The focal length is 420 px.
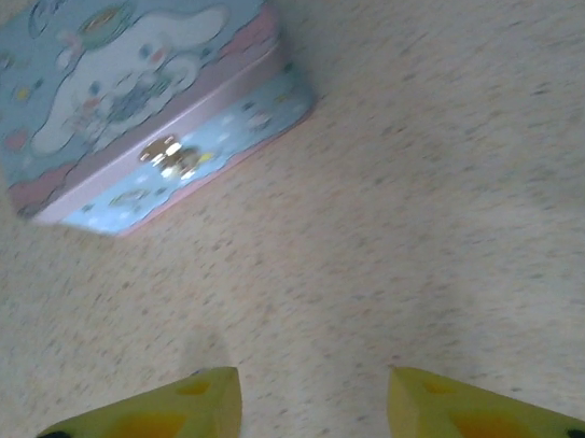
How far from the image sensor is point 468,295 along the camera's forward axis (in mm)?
220

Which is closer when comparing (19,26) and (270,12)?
(270,12)

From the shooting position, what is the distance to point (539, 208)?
21.8 cm

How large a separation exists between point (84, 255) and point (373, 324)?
0.21 metres

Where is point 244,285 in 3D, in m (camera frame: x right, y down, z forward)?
(-0.030, 0.041, 0.261)

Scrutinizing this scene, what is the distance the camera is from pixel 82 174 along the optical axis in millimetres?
222

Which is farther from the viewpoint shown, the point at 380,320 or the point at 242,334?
the point at 242,334

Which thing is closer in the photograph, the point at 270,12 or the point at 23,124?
the point at 270,12

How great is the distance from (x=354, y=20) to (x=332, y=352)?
0.21 metres

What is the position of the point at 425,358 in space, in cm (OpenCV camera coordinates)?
(7.1, 7.5, 22.0)

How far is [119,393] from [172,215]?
0.397ft

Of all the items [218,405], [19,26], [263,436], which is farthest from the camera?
[19,26]

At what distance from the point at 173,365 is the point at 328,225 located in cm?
13.1

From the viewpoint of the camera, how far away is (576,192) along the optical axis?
0.21m

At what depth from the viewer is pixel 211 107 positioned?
21.7 centimetres

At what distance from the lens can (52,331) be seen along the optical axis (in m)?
0.30

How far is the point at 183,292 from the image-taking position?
274 millimetres

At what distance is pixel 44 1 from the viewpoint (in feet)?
0.84

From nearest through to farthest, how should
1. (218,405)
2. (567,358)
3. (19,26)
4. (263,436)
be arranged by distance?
1. (218,405)
2. (567,358)
3. (263,436)
4. (19,26)

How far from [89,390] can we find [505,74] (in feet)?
1.07

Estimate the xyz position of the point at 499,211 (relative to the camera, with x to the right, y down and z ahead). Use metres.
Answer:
(0.112, -0.004, 0.224)

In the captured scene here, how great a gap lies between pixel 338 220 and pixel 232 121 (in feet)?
0.27

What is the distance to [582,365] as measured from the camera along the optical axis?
197 millimetres
